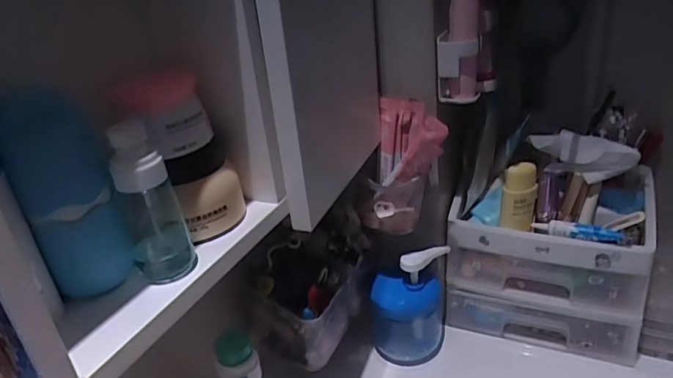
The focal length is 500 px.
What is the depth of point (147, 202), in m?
0.316
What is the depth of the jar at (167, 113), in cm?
37.5
